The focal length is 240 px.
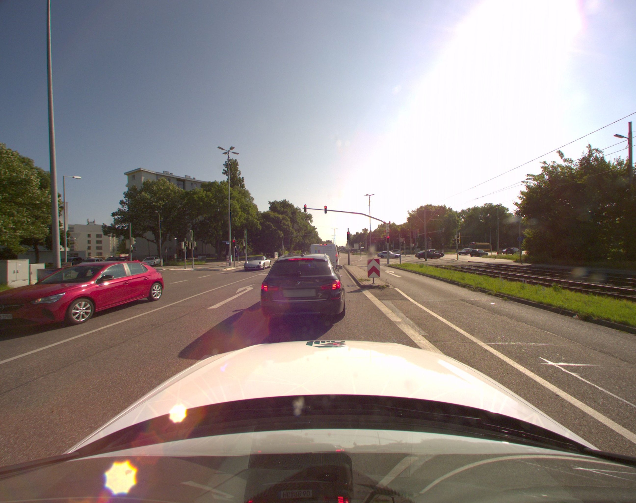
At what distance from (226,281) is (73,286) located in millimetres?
7698

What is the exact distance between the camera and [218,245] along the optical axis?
54310 mm

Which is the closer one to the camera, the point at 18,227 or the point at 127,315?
the point at 127,315

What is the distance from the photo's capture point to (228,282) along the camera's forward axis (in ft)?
42.4

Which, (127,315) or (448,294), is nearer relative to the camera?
(127,315)

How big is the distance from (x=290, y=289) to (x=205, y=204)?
165 feet

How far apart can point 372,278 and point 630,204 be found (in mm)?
22801

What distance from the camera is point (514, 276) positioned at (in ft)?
48.2

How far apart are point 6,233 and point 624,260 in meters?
45.9

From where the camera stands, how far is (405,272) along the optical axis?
15960mm

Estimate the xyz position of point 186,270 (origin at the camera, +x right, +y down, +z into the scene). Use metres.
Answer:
(-14.77, 2.18, 25.93)

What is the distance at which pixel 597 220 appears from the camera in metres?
20.3

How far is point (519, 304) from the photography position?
22.1 ft

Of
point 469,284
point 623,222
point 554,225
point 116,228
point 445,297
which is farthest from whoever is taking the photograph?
point 116,228

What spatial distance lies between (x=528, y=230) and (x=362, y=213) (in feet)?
69.1

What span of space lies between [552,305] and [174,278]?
1211 centimetres

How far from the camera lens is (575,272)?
15.5m

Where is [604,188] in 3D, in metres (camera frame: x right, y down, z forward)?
(22.32, -4.78, 18.85)

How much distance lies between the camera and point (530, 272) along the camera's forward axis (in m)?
16.1

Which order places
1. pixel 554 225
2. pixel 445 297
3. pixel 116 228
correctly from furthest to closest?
pixel 116 228
pixel 554 225
pixel 445 297

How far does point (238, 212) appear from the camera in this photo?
4734cm

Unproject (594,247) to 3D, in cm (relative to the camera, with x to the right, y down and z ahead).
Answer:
(2394, -26, 2096)

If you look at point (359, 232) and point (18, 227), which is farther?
point (18, 227)
